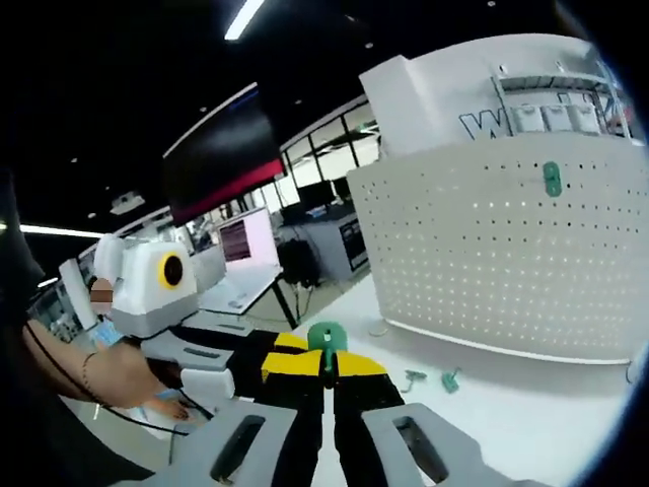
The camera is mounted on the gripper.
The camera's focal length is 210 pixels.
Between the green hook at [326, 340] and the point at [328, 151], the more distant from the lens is the point at [328, 151].
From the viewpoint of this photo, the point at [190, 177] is 26.3in away.
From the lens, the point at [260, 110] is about 20.7in away.
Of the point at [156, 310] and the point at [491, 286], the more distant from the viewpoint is the point at [491, 286].
